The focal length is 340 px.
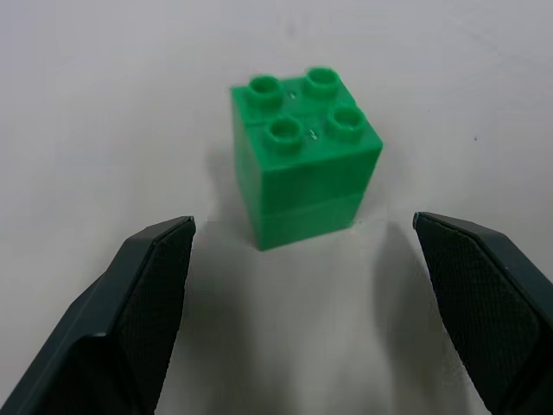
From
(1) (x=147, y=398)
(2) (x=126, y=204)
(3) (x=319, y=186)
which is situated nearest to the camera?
(1) (x=147, y=398)

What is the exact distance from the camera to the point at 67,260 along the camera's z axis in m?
0.10

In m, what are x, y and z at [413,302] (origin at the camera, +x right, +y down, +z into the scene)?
(0.039, 0.028, 0.097)

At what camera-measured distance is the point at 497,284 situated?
64 mm

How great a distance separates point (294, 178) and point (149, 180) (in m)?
0.06

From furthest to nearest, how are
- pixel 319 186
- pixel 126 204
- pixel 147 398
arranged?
pixel 126 204
pixel 319 186
pixel 147 398

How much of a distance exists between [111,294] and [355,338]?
0.06 m

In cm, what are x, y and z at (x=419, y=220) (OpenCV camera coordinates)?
(4.2, 0.5, 9.9)

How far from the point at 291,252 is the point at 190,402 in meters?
0.05

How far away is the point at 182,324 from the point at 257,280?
0.02 metres

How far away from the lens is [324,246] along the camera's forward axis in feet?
0.35

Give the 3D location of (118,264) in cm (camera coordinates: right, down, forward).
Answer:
(-3.1, 1.2, 6.7)

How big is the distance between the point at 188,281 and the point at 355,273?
49mm

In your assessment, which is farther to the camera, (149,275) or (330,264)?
(330,264)

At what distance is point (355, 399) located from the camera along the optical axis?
3.25 inches

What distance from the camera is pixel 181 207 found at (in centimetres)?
11.3

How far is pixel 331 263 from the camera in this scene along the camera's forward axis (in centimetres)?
10.4

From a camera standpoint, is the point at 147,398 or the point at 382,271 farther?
the point at 382,271

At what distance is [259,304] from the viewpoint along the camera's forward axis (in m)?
0.10

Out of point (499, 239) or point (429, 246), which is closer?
point (499, 239)

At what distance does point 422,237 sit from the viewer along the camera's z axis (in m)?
0.10

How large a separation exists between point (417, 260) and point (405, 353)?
29 mm

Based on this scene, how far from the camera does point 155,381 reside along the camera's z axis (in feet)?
0.22
